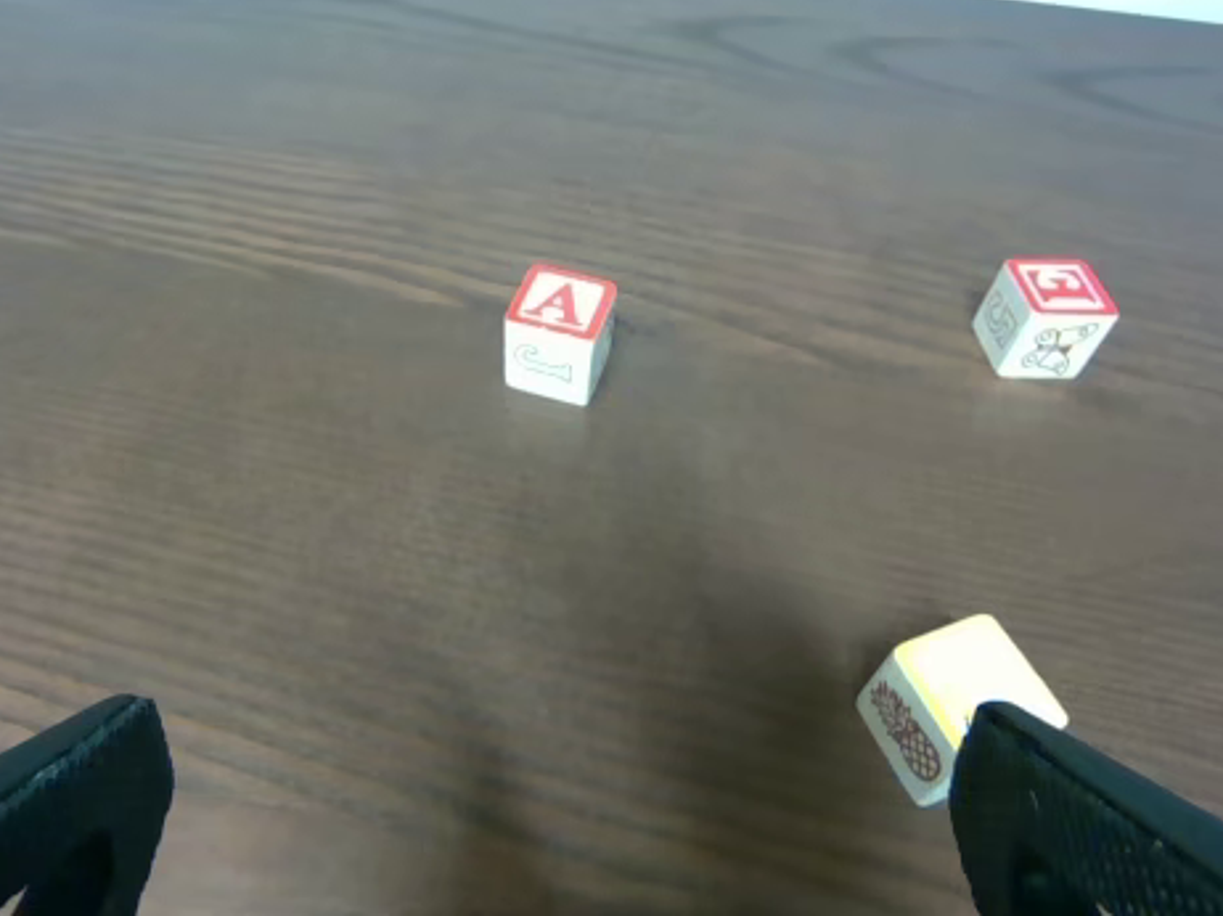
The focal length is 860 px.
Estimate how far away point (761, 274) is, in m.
0.34
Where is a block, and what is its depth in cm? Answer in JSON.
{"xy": [956, 668], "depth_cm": 19.9}
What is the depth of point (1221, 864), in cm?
6.0
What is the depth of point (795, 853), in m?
0.20
